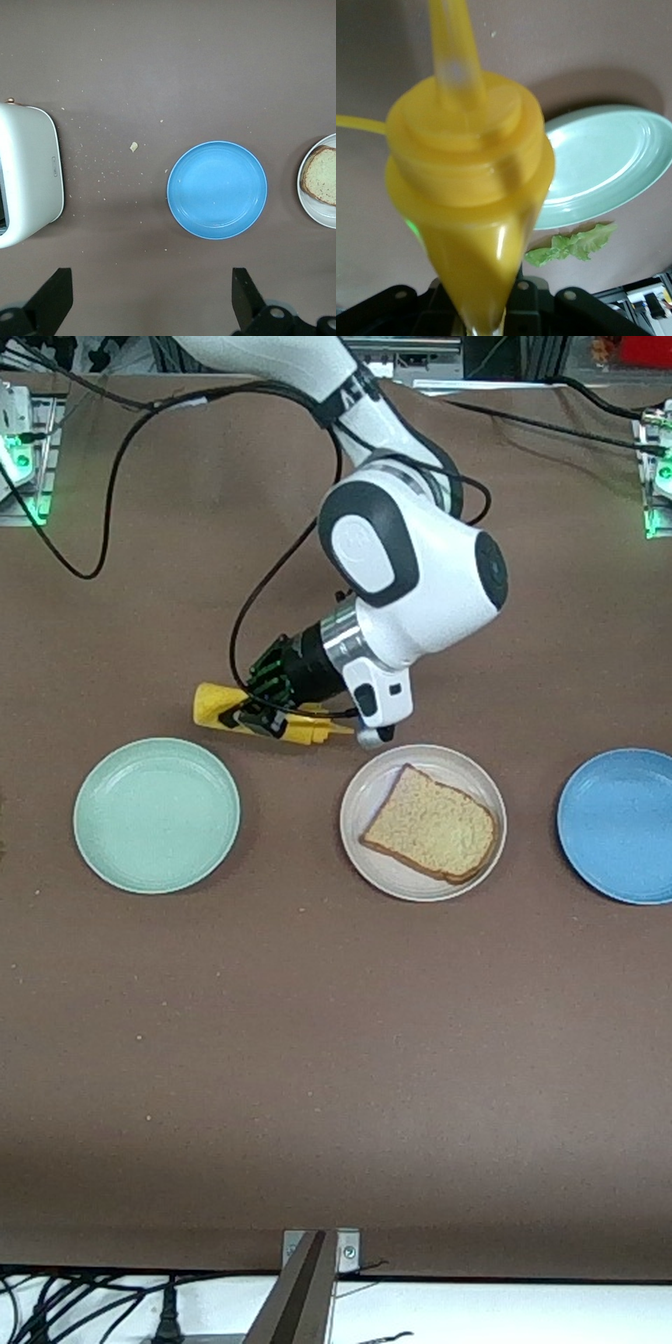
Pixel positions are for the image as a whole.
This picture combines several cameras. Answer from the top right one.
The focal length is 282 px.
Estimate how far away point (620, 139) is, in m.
0.275
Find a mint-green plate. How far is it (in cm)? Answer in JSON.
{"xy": [610, 166], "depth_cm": 31.4}
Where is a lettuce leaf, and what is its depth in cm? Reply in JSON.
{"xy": [570, 246], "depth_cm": 49.6}
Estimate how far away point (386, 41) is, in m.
0.157
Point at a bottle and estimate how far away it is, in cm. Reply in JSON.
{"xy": [470, 206], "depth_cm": 6.9}
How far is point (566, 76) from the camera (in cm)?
20.5
